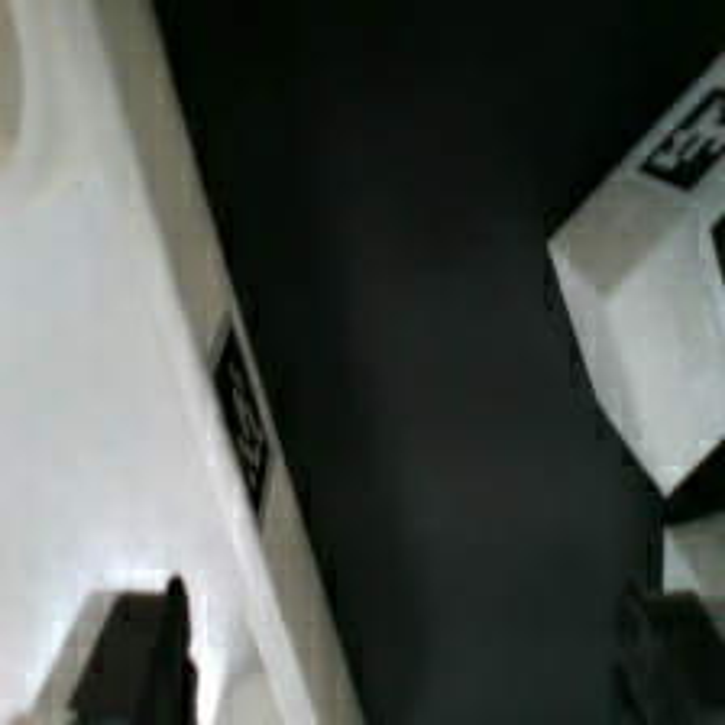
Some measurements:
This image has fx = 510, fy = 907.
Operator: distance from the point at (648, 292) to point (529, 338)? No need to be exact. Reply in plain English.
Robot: About 33 mm apart.
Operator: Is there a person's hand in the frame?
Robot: No, there's no hand in view.
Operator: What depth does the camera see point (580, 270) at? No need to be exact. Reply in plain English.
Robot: That's 114 mm.
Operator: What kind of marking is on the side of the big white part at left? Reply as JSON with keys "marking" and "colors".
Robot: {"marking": "square fiducial-style tag", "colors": ["black", "white"]}
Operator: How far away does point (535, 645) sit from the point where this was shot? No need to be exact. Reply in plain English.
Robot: Looks like 150 mm.
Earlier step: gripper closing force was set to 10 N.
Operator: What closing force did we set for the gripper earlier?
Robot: The gripper closing force was set to 10 N.
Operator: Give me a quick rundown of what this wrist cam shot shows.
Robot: A large white part on the left and smaller white pieces on the right, some with black-and-white tags, on a dark surface with dark gripper fingertips at the bottom edge.
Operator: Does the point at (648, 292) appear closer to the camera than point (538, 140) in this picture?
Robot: yes
